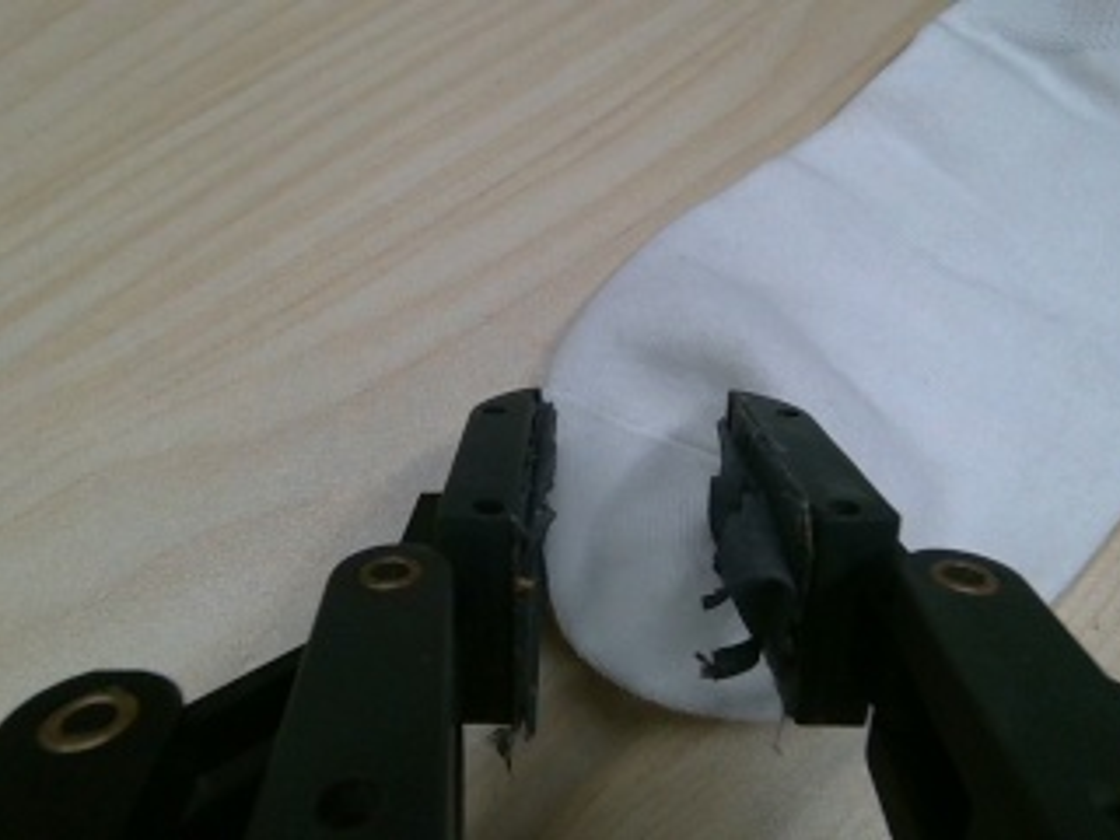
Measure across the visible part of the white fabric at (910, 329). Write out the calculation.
Real size: about 8.4 cm
Edges: (777, 158), (1086, 556)
Size in the image = sqrt((1086 - 777)^2 + (556 - 158)^2) = 504 px
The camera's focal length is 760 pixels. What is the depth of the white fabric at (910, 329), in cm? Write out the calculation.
Depth = focal length * real size / size in the image = 760 * 8.4 / 504 = 12.7 cm
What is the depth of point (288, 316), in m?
0.125
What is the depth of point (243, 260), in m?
0.129
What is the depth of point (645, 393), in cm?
10.7
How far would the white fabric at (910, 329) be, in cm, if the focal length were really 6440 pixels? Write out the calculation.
Depth = focal length * real size / size in the image = 6440 * 8.4 / 504 = 107.3 cm
